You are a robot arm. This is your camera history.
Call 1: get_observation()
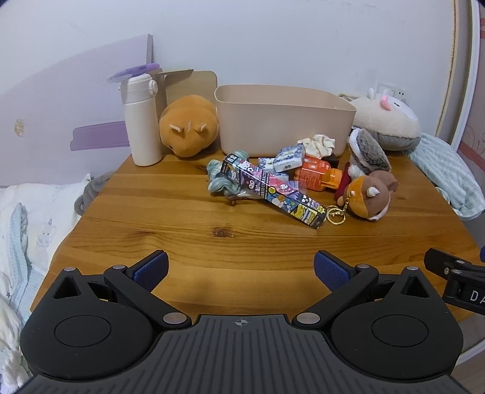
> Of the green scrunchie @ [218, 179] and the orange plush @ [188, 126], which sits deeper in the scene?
orange plush
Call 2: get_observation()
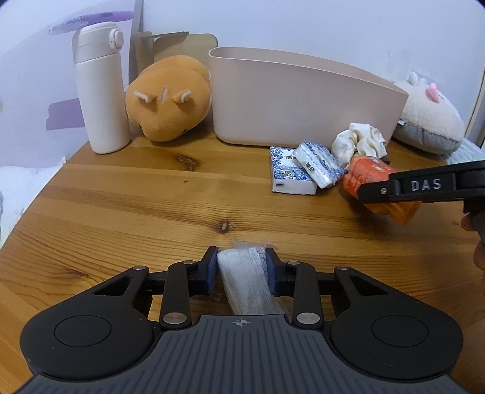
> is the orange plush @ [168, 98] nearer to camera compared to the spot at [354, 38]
Yes.
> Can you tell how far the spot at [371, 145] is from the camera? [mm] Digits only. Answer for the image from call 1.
318
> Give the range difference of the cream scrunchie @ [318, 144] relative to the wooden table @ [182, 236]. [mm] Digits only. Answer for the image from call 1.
99
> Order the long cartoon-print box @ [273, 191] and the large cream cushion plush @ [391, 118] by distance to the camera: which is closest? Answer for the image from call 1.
long cartoon-print box
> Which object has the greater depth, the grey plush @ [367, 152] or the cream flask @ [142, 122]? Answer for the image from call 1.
cream flask
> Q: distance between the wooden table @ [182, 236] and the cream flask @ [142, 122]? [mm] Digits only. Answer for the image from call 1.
234
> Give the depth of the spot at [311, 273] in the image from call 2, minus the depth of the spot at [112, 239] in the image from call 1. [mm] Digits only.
-185
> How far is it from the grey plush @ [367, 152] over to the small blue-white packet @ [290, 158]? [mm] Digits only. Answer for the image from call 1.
129
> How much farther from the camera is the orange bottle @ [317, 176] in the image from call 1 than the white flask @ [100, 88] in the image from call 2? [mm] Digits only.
138
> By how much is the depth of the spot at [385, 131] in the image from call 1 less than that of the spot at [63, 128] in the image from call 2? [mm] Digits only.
87
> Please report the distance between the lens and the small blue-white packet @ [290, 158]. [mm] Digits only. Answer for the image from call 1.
359
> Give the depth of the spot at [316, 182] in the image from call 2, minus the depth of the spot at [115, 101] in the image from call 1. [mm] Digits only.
-413
